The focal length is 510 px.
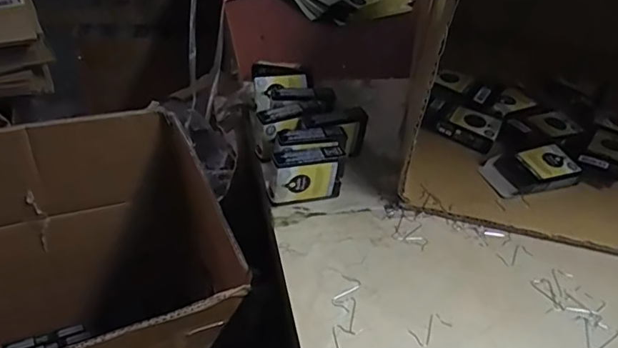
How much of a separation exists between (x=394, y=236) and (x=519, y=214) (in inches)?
5.48

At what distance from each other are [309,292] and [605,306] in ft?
0.88

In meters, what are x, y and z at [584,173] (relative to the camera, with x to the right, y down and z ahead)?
(0.307, -0.001, 0.570)

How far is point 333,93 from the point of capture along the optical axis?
591mm

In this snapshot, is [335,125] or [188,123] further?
[188,123]

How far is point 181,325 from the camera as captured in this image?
1.558ft

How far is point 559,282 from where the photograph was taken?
474mm

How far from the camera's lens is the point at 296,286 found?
0.44 meters

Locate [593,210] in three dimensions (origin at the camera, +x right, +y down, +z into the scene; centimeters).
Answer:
(29.9, 3.8, 53.7)

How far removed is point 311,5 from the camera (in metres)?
0.88

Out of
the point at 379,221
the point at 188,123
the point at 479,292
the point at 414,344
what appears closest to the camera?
the point at 414,344

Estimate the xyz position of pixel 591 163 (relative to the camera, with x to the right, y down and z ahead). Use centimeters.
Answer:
(31.5, -1.2, 57.1)

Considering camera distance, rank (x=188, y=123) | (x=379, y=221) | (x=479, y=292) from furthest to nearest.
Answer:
1. (x=188, y=123)
2. (x=379, y=221)
3. (x=479, y=292)

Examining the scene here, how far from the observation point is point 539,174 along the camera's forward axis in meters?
0.55

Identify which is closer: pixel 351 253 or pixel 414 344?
pixel 414 344

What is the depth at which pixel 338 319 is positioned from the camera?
0.42 meters

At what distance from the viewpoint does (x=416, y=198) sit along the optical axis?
1.726 feet

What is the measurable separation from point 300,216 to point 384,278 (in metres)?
0.10

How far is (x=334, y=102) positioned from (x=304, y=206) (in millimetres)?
134

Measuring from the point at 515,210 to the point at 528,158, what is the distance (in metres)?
0.07

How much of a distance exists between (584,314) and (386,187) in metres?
0.21

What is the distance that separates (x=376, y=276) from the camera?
1.513 feet
